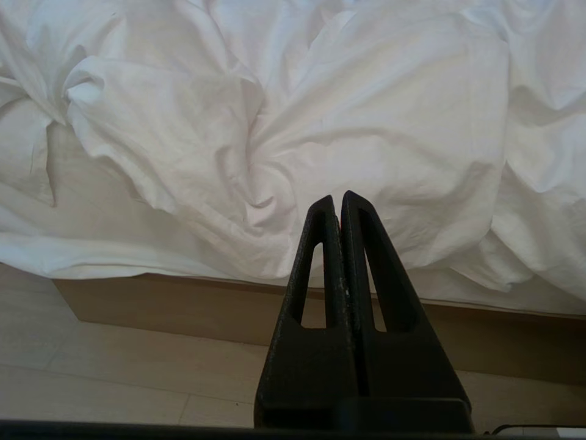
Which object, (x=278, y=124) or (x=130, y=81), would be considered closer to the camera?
(x=130, y=81)

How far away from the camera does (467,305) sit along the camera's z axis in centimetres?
56.7

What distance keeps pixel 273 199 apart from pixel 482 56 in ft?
0.878

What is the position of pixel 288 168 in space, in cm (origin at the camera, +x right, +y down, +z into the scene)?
(-0.4, -4.8, 37.5)

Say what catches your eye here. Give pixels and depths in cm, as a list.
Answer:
- bed [168,302]: 80.0 cm
- floor [35,360]: 90.0 cm

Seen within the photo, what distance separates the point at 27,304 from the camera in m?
1.005

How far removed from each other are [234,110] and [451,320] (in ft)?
1.584

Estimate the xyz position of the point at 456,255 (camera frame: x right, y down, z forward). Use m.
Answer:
(0.180, 0.039, 0.432)

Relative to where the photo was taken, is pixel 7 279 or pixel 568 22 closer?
pixel 568 22

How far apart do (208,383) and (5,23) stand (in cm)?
69.7

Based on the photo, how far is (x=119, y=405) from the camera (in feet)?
2.701

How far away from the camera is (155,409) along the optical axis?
81.2cm

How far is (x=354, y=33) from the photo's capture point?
0.464m

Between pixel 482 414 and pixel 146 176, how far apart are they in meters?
0.752

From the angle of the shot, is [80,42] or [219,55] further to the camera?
[219,55]

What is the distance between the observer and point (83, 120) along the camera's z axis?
35.9 centimetres

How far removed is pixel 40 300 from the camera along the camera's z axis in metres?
1.009

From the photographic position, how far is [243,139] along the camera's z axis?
35.8 cm
